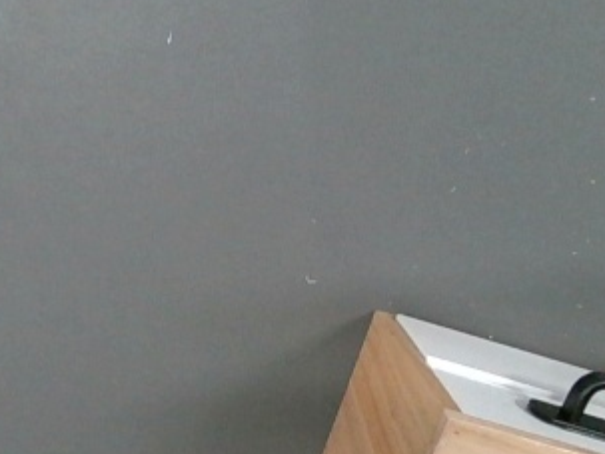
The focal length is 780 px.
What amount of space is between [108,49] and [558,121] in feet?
1.079

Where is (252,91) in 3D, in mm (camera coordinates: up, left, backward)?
(97, 38, -573)

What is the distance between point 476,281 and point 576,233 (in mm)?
81

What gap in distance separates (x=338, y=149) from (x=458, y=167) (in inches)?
3.53

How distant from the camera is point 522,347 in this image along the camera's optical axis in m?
0.626

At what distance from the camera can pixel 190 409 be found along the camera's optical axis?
609 millimetres

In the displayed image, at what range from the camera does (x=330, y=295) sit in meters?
0.604

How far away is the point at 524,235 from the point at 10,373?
0.413 m

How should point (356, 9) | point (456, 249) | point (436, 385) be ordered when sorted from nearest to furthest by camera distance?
point (436, 385) → point (356, 9) → point (456, 249)

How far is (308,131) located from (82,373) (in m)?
0.257

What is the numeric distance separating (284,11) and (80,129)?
0.552ft

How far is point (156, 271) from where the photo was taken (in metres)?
0.588

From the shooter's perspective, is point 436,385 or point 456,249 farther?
point 456,249

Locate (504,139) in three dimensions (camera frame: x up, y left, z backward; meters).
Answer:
(0.062, -0.145, -0.597)

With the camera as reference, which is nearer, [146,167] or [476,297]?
[146,167]

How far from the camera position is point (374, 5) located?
57.2cm

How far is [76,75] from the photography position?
558 millimetres

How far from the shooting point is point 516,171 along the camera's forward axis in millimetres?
602

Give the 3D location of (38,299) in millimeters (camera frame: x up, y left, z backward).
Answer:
(-56, 206, -583)

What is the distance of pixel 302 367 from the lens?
24.08 inches

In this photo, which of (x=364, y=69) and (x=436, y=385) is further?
(x=364, y=69)

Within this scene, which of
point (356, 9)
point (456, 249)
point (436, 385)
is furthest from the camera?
point (456, 249)

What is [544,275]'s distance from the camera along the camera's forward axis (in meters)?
0.618
